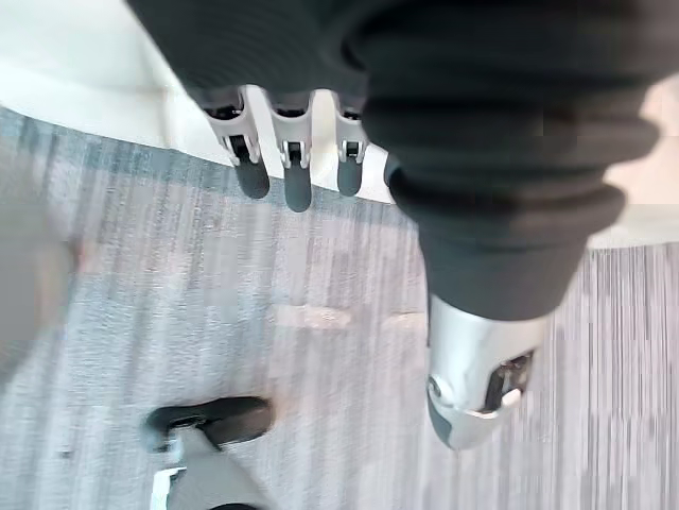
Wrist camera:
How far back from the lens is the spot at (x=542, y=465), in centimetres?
about 85.3 centimetres
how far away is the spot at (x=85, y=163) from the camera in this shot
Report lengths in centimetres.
about 51.0 centimetres
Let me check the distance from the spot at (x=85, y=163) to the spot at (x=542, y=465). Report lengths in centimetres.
about 122.3 centimetres
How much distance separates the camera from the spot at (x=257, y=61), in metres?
about 0.062 metres
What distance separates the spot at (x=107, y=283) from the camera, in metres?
about 0.507 metres
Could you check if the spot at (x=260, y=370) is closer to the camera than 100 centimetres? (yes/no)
yes
